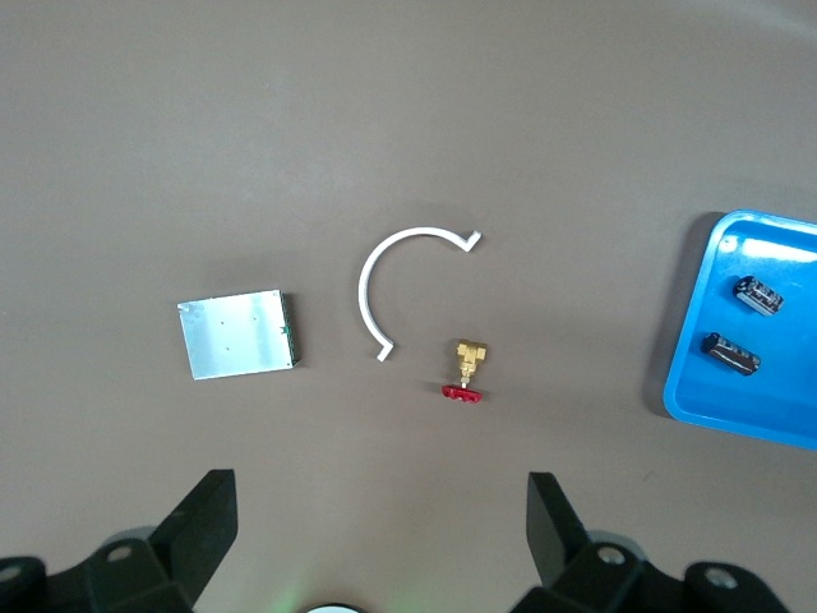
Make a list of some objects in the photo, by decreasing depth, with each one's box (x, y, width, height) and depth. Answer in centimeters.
blue tray: [664, 211, 153, 239]; 63.0 cm
brass valve: [457, 340, 29, 48]; 61.3 cm
silver metal box: [177, 290, 119, 89]; 60.7 cm
black capacitor: [701, 332, 60, 43]; 59.6 cm
white curved plastic part: [359, 227, 122, 134]; 59.4 cm
black capacitor: [733, 276, 51, 39]; 58.9 cm

